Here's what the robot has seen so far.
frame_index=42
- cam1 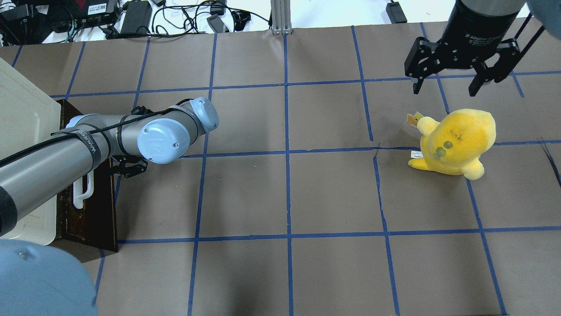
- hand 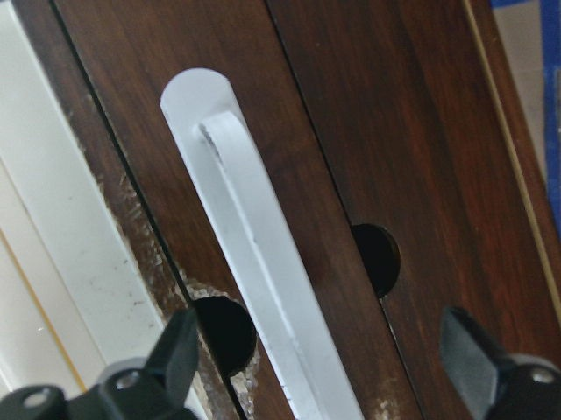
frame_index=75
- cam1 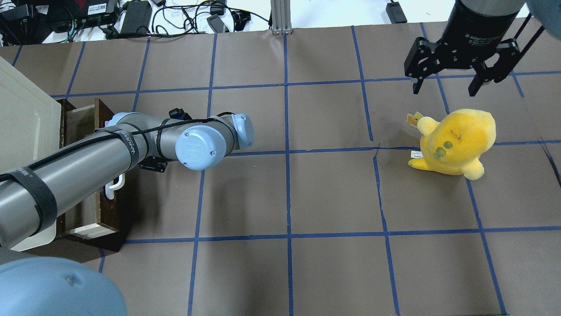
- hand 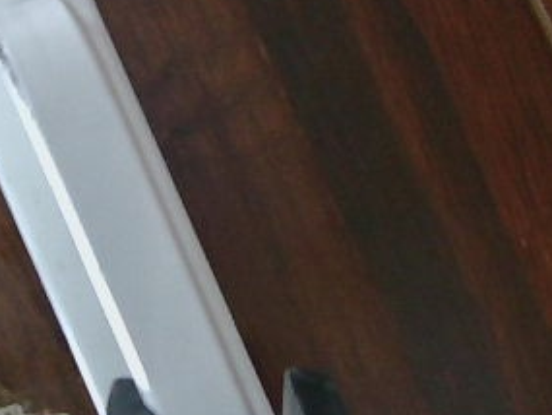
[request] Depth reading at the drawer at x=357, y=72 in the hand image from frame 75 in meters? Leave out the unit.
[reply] 0.261
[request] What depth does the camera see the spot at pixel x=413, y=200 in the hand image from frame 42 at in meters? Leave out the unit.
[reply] 0.202
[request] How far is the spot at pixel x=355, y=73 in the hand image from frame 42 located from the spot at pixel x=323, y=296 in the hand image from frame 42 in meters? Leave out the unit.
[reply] 0.105
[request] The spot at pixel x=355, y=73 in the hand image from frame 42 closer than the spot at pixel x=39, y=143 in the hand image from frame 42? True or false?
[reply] false
